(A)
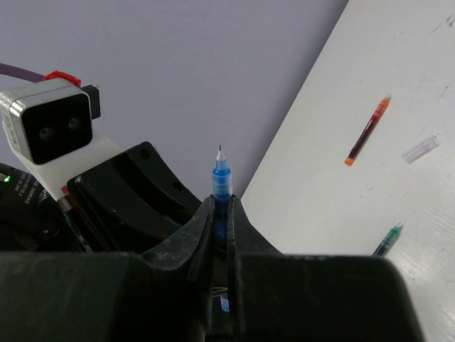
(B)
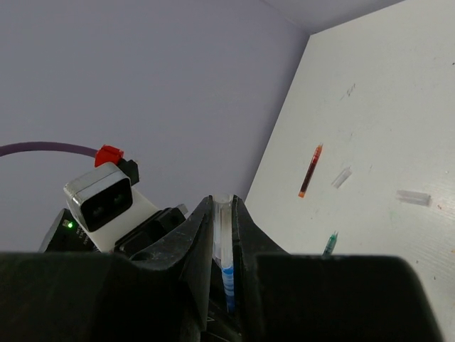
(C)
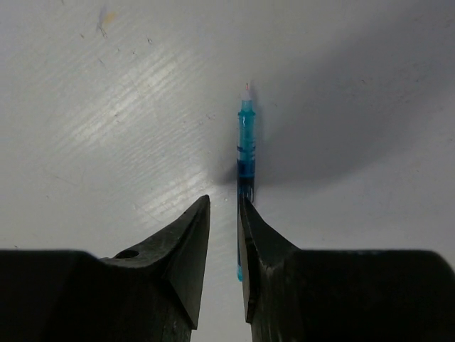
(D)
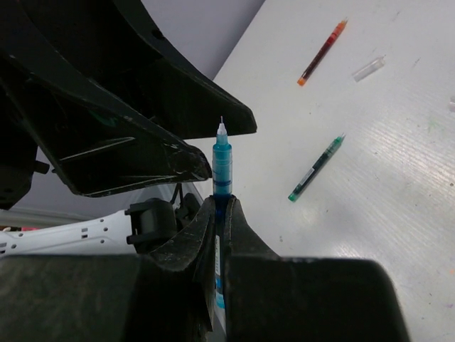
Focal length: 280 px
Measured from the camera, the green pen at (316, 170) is 40.8 cm away.
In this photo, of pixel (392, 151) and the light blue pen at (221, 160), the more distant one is pixel (392, 151).
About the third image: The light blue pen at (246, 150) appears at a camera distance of 14.7 cm.
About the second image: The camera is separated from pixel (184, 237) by 9.2 cm.
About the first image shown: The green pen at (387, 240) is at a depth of 36.1 cm.
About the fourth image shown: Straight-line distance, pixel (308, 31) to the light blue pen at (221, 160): 45.4 cm.
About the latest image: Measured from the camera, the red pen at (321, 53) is 45.4 cm away.
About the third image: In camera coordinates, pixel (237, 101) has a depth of 14.3 cm.
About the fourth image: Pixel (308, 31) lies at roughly 49.0 cm from the camera.
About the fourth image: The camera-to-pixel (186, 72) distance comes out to 15.1 cm.
